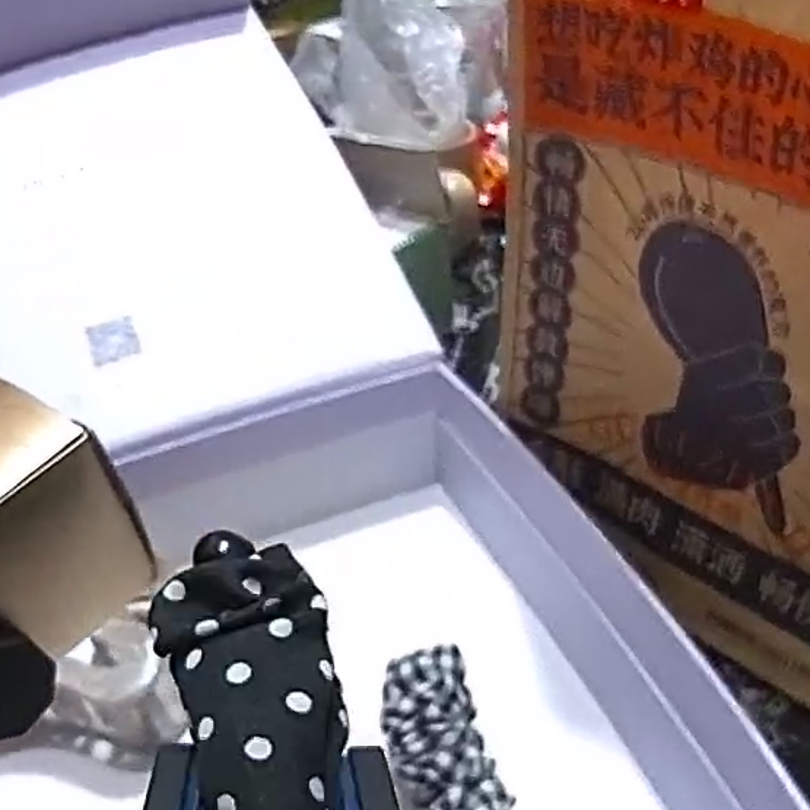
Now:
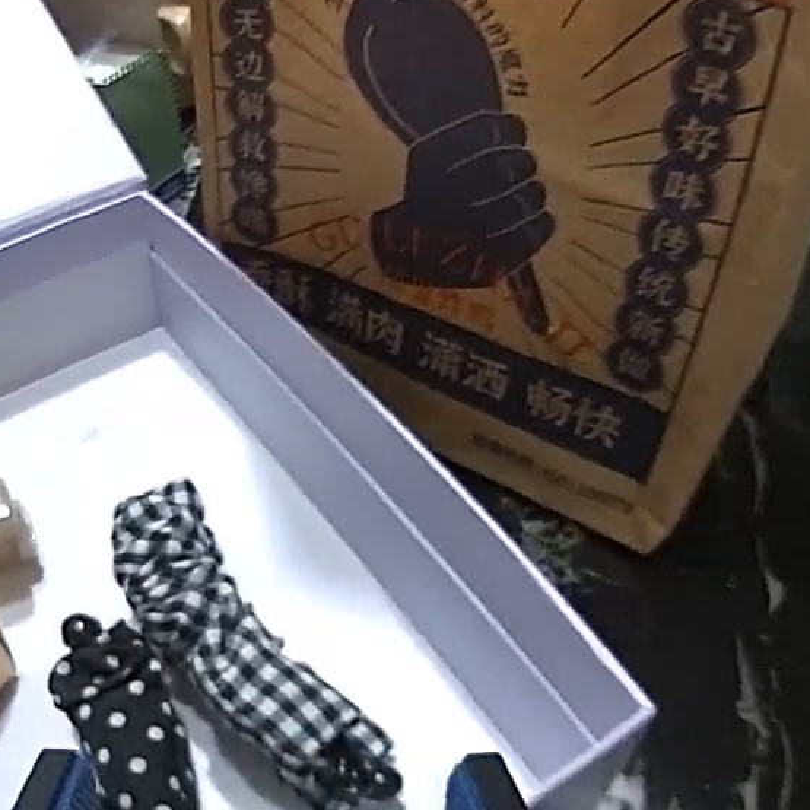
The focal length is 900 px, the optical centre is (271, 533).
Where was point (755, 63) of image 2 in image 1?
out of view
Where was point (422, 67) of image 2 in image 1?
[704, 300]
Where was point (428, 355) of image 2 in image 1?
[679, 541]
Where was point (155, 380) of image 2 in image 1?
[433, 529]
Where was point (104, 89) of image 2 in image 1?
[399, 256]
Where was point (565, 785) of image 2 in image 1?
out of view
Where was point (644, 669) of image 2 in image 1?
out of view
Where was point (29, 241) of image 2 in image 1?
[336, 397]
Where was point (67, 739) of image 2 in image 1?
out of view
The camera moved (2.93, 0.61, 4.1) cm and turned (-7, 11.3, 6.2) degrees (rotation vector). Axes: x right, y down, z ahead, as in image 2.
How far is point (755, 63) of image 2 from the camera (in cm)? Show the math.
Match in image 1: out of view, so can't triangulate
Depth by eye ≈ 13.3 cm
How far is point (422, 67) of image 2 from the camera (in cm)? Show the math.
Match in image 1: (704, 300)
Lens distortion: too large to triangulate
Depth by eye ≈ 18.1 cm
